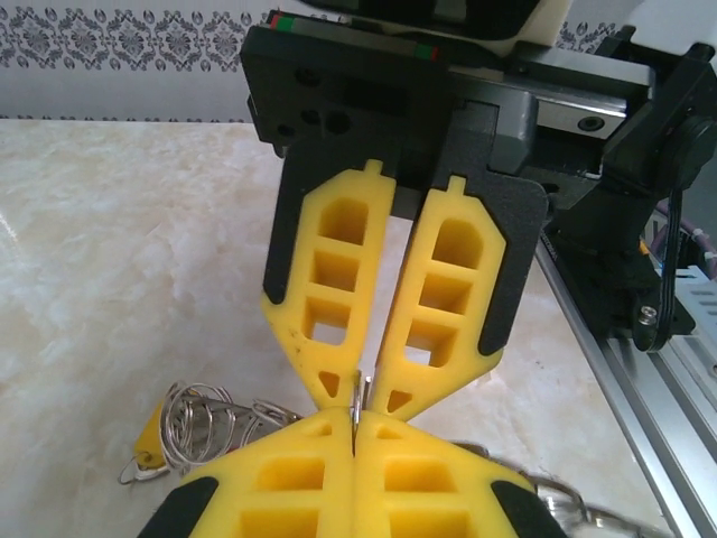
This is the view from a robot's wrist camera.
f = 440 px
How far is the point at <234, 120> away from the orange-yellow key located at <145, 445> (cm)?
about 50.2 cm
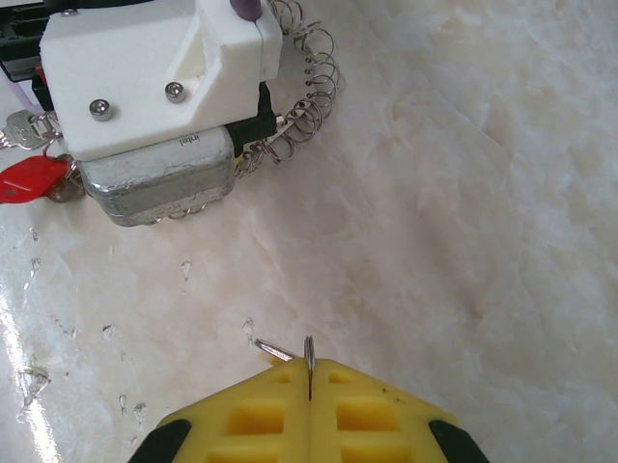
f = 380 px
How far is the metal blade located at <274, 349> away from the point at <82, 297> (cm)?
about 11.3 cm
